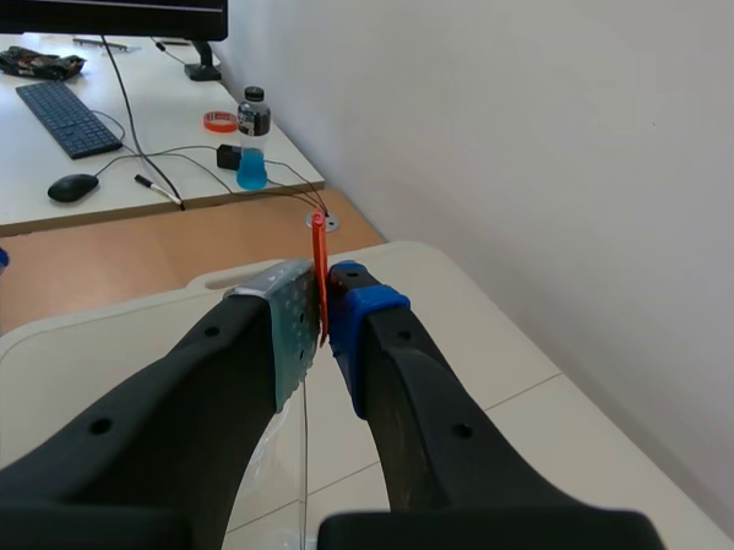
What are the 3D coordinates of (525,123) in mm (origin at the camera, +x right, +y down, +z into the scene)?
(232, -224, 698)

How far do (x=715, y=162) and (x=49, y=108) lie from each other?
1.391m

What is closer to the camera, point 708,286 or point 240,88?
point 708,286

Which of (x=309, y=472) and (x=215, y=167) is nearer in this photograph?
(x=309, y=472)

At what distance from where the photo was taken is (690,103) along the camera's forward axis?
516 mm

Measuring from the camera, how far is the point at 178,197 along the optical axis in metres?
1.021

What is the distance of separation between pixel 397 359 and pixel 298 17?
4.129ft

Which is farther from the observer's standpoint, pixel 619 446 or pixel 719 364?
pixel 719 364

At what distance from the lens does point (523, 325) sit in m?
0.789

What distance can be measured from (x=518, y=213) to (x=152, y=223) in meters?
0.701

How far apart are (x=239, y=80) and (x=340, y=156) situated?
25.12 inches

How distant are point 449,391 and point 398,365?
10 mm

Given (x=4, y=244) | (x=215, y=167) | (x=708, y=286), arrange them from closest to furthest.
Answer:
(x=708, y=286)
(x=4, y=244)
(x=215, y=167)

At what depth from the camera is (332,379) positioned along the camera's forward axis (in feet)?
1.627

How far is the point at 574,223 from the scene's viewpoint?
670mm

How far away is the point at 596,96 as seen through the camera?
0.601 meters

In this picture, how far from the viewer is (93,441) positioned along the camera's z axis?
61 millimetres

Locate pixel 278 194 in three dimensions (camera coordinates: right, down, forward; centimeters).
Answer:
(-20.6, -18.9, 112.0)

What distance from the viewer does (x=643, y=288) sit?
0.606 metres

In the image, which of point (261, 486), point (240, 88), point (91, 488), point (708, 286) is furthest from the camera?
point (240, 88)

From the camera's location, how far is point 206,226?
3.228 feet

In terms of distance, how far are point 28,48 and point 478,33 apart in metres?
1.380

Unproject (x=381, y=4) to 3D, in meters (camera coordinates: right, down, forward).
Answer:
(0.028, -0.513, 0.892)
